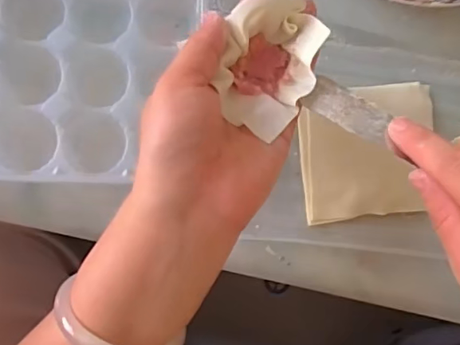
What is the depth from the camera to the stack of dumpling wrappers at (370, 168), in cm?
34.6
